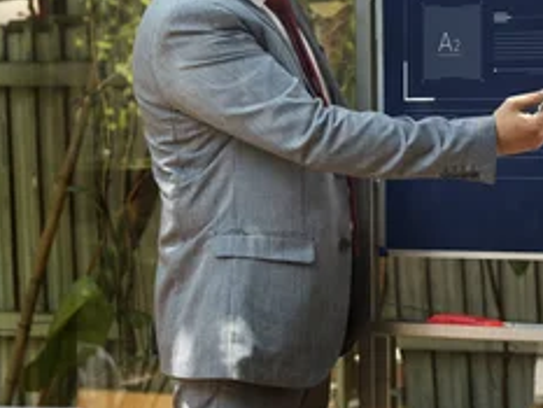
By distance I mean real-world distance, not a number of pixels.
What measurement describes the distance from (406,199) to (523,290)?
0.33m

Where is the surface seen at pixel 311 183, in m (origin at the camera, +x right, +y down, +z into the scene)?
(0.08, -0.04, 3.82)

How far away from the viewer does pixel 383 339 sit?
4.28m

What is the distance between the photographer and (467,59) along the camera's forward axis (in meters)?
4.04

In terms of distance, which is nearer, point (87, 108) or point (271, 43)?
point (271, 43)

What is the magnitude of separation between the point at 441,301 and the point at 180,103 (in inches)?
31.8

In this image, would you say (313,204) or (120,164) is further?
(120,164)

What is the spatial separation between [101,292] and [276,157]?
1224mm

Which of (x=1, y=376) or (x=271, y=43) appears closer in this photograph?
(x=271, y=43)

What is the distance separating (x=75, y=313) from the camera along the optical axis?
4.91 meters

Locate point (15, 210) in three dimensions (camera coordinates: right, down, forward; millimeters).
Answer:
(-654, 17, 4986)

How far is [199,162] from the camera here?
3.85m

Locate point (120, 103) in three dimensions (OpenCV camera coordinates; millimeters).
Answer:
(-377, -250, 4844)

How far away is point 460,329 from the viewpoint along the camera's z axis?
163 inches

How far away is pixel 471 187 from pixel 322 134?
53 centimetres

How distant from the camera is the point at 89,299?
4.90 metres

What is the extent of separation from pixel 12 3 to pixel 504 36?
1.47 m

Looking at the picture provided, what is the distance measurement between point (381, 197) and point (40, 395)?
1.26 metres

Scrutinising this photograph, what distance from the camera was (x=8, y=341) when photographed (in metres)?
5.02

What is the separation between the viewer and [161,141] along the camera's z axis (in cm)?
391

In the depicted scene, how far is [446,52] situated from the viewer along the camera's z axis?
406 centimetres
